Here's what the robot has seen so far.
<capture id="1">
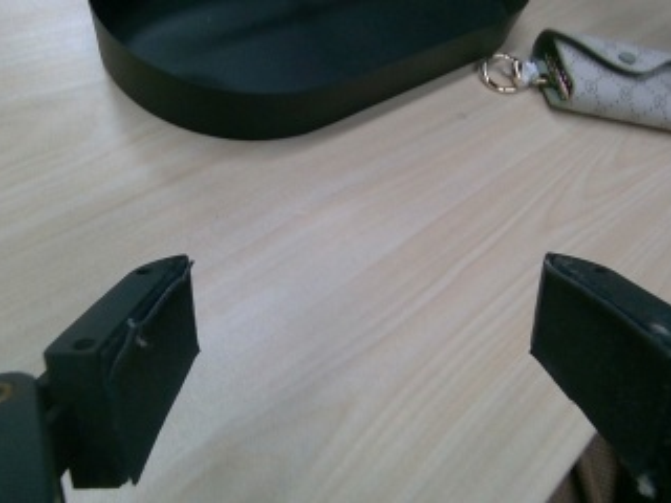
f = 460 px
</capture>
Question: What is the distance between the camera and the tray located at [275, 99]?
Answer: Around 204 mm.

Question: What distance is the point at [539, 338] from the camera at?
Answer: About 96 mm.

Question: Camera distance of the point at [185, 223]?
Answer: Somewhere near 191 mm.

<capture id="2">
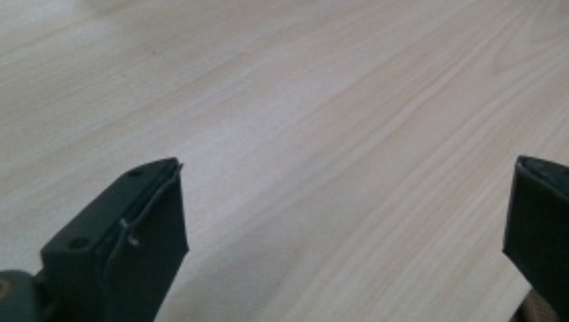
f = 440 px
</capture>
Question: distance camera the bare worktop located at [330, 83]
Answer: About 188 mm from the camera.

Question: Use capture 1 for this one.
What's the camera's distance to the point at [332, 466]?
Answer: 155 mm.

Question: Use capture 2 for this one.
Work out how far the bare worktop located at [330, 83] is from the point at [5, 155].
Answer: The distance is about 123 mm.

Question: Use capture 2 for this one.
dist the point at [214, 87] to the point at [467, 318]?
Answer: Looks like 128 mm.

